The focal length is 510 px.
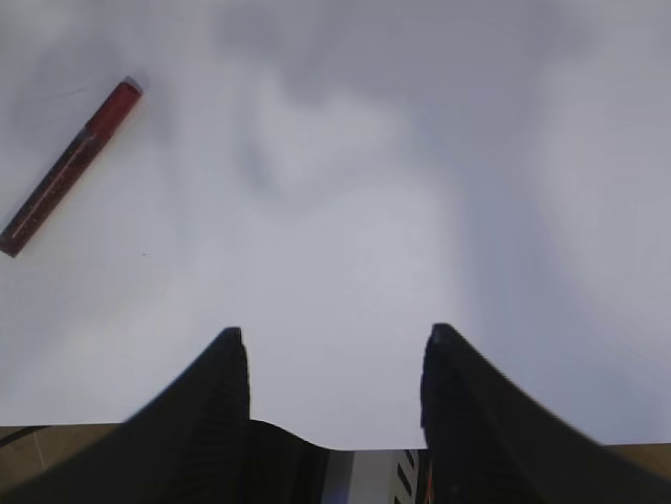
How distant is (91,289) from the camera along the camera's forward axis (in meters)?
0.32

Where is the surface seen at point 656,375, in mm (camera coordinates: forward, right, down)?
(294, 180, 81)

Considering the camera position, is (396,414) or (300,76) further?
(396,414)

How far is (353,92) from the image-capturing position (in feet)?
0.89

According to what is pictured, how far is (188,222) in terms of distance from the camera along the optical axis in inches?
11.86

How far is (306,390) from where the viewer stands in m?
0.32

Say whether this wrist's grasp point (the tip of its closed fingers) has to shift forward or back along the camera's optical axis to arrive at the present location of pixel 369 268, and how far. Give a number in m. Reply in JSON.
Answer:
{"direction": "forward", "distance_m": 0.174}

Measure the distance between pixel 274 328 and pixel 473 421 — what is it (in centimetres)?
23.7

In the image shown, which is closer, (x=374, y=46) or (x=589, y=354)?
(x=374, y=46)

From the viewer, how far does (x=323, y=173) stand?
284 mm

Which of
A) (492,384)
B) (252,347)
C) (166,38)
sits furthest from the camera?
(252,347)

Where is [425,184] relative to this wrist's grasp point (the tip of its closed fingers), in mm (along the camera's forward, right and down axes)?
(158, 49, -51)

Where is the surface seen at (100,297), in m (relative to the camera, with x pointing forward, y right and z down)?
(0.321, -0.147, 0.041)

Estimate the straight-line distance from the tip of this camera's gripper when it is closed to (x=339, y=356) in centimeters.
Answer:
19.8

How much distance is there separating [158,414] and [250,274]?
22.5 cm

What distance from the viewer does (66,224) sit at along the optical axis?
31.1 centimetres

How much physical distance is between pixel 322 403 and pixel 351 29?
21.9 cm

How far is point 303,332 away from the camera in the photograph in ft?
1.02

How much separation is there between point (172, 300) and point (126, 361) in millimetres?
55

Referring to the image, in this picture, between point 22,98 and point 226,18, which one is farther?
point 22,98

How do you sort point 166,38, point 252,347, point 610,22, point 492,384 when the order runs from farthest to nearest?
point 252,347
point 166,38
point 610,22
point 492,384

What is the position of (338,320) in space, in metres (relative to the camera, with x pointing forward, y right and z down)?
(0.306, 0.000, 0.053)

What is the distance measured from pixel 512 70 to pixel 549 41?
0.02 metres

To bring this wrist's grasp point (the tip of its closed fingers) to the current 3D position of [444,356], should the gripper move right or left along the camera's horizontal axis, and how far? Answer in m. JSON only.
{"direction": "right", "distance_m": 0.022}

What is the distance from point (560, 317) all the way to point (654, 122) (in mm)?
112

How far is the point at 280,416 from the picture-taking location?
328 mm

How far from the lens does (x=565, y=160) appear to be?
268 mm
